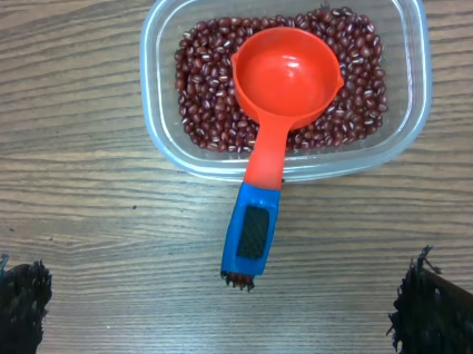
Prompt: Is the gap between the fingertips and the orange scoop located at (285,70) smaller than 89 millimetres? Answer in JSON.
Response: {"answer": false}

